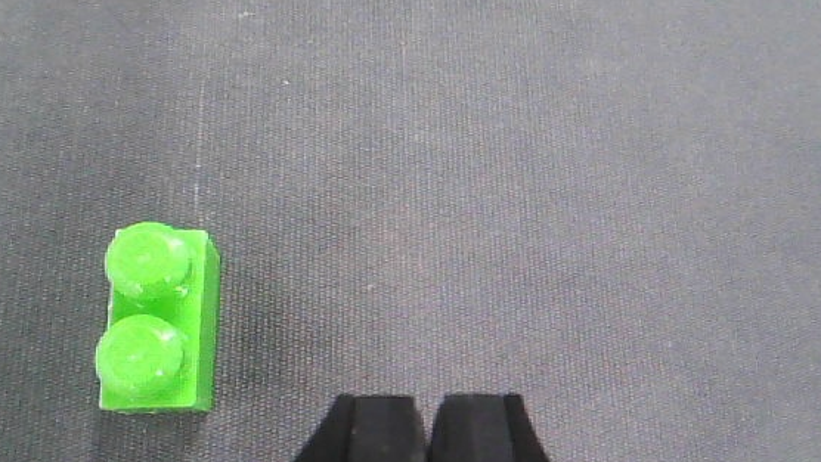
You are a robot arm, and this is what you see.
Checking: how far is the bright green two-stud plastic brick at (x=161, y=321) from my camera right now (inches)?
approx. 9.7 in
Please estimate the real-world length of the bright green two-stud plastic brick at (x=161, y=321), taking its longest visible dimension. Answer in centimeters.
approx. 6.3 cm
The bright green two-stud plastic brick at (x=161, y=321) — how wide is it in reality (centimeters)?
approx. 4.0 cm
